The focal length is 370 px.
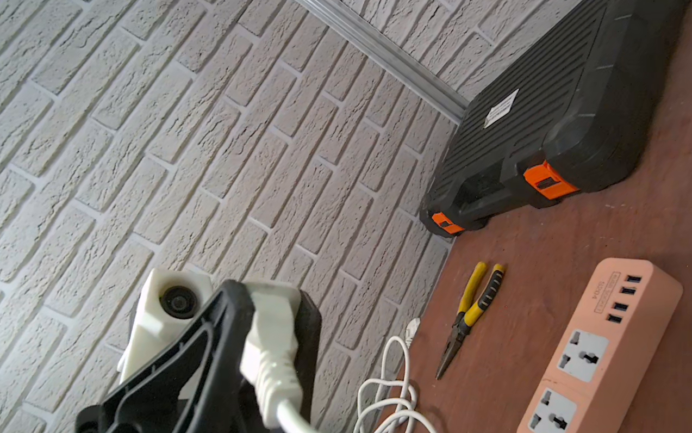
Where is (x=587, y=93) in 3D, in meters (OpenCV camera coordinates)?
(0.243, -0.114, 0.363)

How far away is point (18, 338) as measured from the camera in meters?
0.550

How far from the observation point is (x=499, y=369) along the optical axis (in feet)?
1.234

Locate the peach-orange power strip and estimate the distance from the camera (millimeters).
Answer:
[598,369], 240 millimeters

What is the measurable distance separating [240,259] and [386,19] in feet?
1.627

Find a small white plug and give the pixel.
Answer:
[273, 322]

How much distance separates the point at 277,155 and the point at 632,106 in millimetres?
531

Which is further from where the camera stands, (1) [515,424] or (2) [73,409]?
(2) [73,409]

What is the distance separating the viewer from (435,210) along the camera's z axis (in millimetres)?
620

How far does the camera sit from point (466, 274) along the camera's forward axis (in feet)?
1.819

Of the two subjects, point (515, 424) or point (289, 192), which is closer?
point (515, 424)

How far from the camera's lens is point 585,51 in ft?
1.338

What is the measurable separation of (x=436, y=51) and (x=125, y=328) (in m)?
0.699

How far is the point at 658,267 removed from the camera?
247 millimetres

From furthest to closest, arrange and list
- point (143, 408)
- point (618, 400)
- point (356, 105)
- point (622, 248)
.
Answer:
point (356, 105) > point (622, 248) > point (618, 400) > point (143, 408)

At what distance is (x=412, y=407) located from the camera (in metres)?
0.484

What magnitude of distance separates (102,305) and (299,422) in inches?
24.17

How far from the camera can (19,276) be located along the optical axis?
0.568 meters

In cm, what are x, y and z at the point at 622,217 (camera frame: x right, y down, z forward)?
(26.4, 0.2, 33.2)
